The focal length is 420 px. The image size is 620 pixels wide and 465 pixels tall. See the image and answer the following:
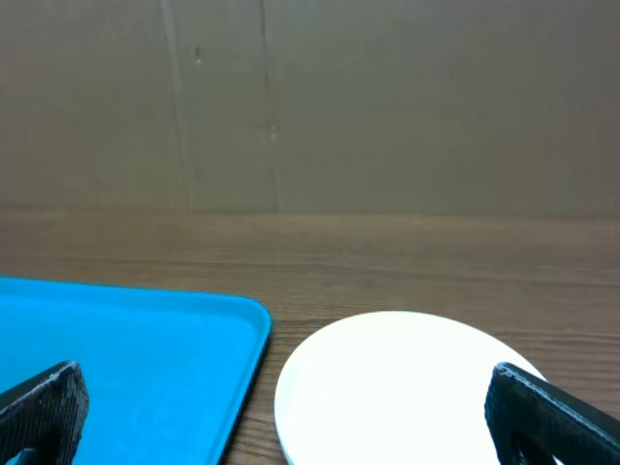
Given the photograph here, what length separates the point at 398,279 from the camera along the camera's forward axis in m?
0.47

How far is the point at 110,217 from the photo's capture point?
2.206 feet

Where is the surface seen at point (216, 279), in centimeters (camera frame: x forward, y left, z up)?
(48.7, 11.0, -5.5)

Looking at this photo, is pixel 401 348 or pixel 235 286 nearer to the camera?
pixel 401 348

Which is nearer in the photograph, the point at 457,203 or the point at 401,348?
the point at 401,348

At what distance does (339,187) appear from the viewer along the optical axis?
0.63m

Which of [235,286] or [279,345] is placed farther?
[235,286]

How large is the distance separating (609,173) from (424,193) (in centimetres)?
23.0

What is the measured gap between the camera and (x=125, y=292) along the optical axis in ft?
1.44

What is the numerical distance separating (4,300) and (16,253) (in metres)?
0.14

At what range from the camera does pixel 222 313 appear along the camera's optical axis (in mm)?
419

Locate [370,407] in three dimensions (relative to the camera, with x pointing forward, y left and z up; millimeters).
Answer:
(307, -43, -127)

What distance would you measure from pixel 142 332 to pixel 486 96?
1.627ft

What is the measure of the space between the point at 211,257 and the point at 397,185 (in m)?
0.28

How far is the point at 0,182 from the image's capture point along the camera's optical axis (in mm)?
726

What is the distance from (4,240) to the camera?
2.005 feet

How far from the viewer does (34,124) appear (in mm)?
667
